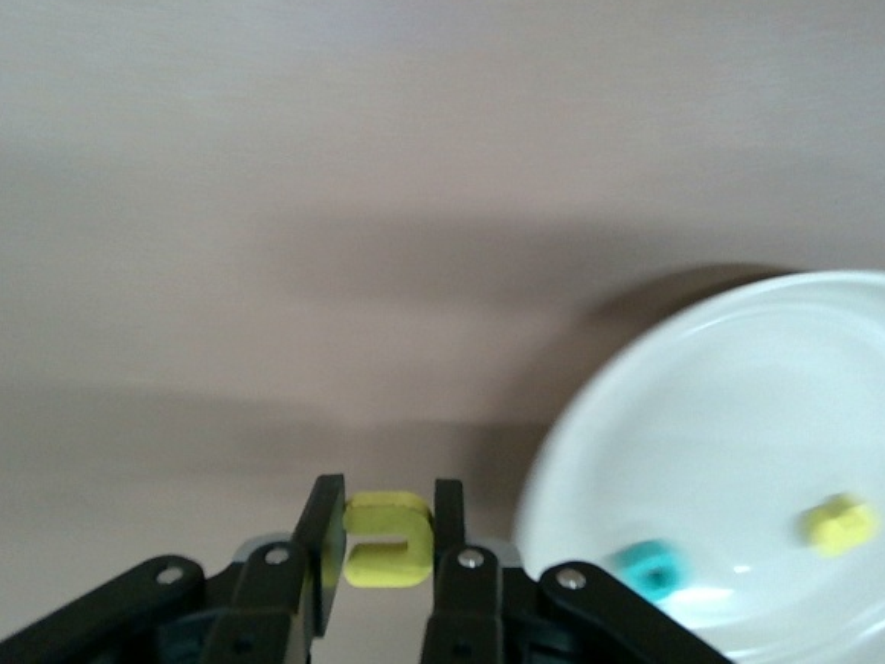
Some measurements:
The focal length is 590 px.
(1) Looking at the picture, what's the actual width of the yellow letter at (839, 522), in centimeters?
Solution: Probably around 2.9 centimeters.
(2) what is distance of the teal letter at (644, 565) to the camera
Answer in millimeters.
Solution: Approximately 233 millimeters.
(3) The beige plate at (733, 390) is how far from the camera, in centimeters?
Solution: Looks like 22.1 centimeters.
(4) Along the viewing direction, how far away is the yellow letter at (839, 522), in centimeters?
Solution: It's about 23.6 centimeters away.
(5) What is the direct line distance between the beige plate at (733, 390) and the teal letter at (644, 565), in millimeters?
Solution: Roughly 78 millimeters in a straight line.
